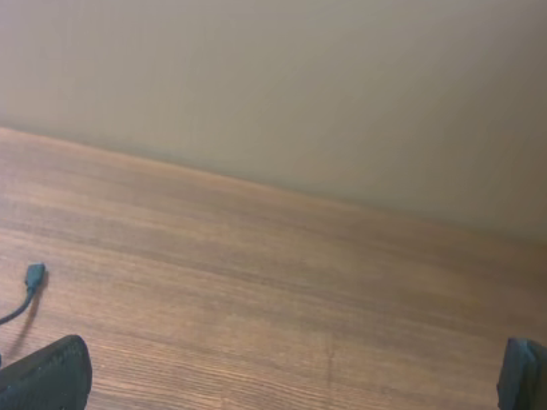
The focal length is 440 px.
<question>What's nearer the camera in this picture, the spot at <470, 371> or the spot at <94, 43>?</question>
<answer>the spot at <470, 371></answer>
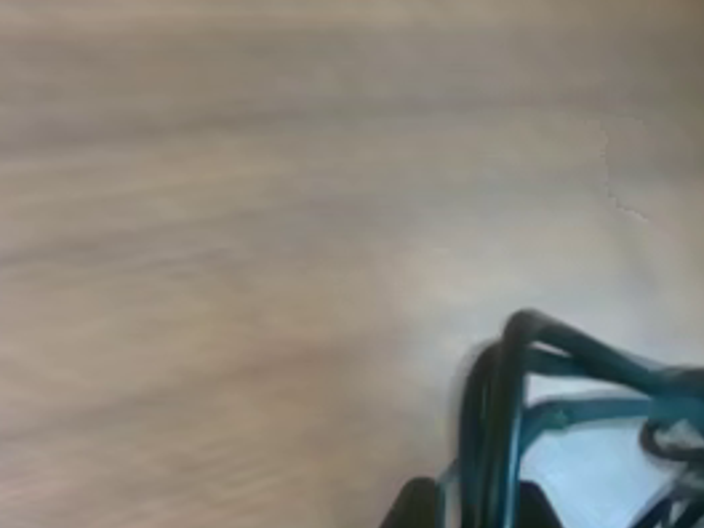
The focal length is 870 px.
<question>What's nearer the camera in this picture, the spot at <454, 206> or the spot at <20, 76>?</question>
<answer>the spot at <20, 76></answer>
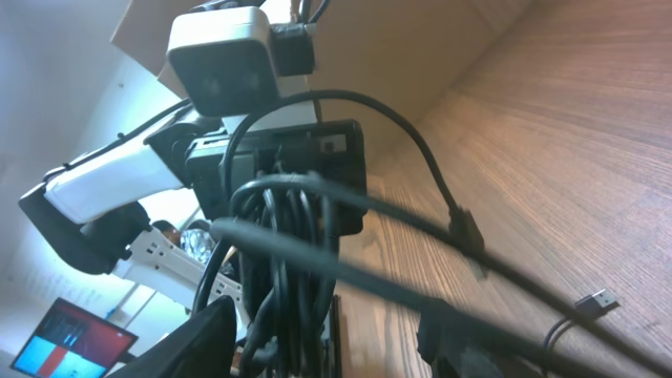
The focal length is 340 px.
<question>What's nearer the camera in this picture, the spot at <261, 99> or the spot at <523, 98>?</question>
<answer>the spot at <261, 99></answer>
